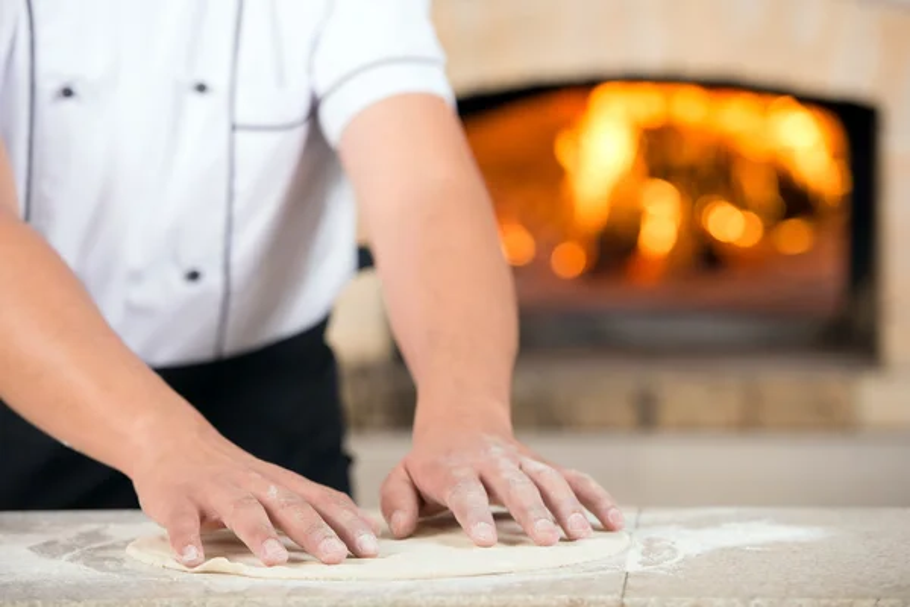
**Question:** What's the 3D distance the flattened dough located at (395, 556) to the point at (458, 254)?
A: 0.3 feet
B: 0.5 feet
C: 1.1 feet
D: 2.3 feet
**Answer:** C

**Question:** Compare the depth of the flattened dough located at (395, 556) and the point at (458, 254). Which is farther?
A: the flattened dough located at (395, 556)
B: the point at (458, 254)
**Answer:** B

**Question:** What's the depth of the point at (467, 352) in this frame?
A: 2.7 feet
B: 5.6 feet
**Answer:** B

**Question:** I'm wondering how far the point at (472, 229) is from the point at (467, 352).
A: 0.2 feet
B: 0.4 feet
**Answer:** B

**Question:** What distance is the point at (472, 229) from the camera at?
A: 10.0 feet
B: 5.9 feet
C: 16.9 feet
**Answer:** B

